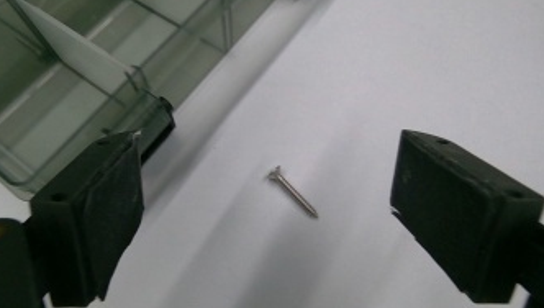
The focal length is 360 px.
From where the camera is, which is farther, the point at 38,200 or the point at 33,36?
the point at 33,36

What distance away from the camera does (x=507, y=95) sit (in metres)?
0.167

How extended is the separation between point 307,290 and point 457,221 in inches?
2.64

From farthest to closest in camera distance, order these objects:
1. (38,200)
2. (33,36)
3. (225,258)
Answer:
1. (33,36)
2. (225,258)
3. (38,200)

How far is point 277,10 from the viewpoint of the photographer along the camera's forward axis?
17.9 cm

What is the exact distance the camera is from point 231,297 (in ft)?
0.414

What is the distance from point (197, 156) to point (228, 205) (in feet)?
0.082

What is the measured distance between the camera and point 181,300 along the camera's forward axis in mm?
125

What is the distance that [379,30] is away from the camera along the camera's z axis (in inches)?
6.98

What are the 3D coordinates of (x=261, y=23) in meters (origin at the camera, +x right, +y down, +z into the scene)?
(-0.005, -0.064, 0.175)

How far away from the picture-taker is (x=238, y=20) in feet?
0.509

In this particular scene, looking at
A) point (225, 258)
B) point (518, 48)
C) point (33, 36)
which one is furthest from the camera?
point (518, 48)

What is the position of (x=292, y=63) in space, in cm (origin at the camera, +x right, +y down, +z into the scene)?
(0.9, -4.2, 16.7)

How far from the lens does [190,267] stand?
0.129 meters

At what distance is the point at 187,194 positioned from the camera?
0.140 m

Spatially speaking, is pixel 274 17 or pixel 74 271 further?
pixel 274 17

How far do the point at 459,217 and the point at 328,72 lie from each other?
0.338 ft

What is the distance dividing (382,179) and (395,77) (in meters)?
0.051

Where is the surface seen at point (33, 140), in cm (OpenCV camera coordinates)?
(-10.2, -0.6, 14.5)

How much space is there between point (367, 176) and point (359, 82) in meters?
0.045

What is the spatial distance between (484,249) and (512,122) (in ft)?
0.375

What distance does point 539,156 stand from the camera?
15.6 cm

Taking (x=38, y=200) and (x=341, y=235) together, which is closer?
(x=38, y=200)
